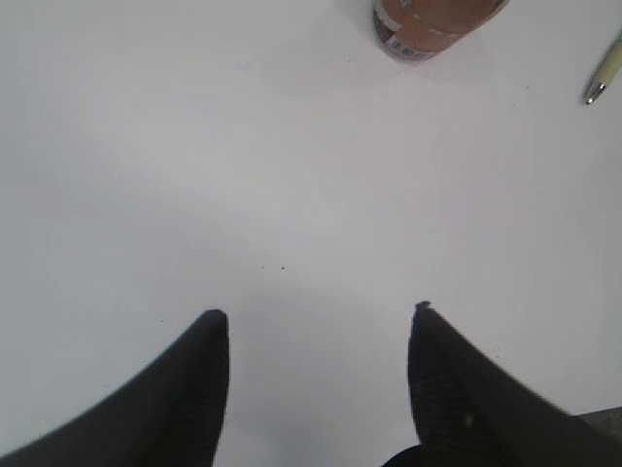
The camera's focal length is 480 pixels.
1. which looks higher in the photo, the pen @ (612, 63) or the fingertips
The pen @ (612, 63).
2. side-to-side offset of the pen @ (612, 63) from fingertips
Right 21 cm.
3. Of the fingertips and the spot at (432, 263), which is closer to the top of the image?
The spot at (432, 263).
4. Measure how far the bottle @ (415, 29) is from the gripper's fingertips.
Approx. 21 cm.
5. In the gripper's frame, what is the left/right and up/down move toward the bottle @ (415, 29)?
Right 5 cm / up 7 cm.
